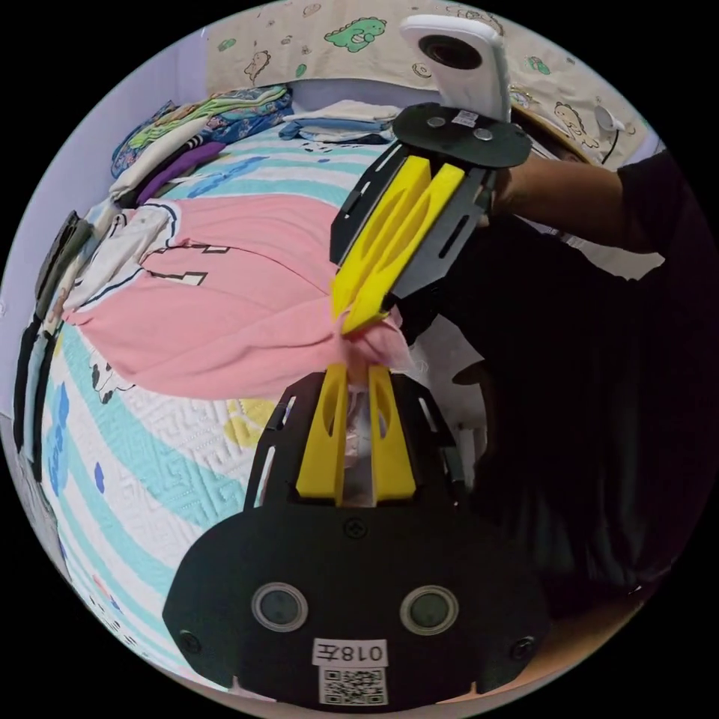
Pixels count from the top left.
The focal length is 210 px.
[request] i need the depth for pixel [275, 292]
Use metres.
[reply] About 0.270 metres.
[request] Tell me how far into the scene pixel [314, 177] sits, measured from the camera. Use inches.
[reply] About 15.0 inches.
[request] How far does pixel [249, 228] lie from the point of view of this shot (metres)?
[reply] About 0.288 metres.
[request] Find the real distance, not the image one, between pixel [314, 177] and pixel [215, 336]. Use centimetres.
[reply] About 44.6 centimetres.
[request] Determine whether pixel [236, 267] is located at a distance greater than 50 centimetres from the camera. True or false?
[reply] False.
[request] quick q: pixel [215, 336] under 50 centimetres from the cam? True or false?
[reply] True.
